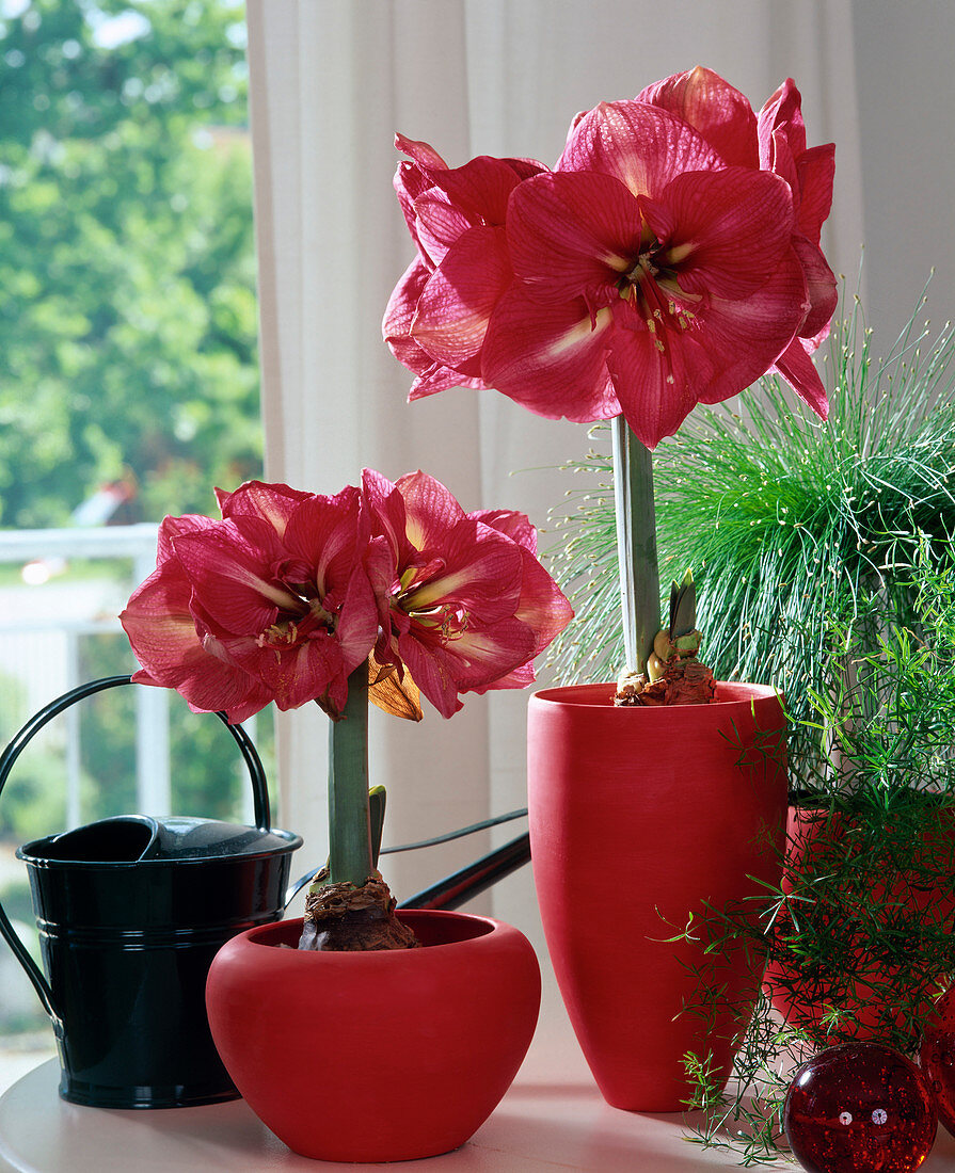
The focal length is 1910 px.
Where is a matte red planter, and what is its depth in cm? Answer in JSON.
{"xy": [651, 870], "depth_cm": 114.4}
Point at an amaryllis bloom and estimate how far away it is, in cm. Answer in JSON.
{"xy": [636, 267], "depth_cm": 111.1}
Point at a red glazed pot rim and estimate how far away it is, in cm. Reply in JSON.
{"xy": [404, 915], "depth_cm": 121.5}
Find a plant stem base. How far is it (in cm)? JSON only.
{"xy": [353, 918], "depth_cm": 112.6}
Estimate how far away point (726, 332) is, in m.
1.113
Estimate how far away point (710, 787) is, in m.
1.141
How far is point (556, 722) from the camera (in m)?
1.174
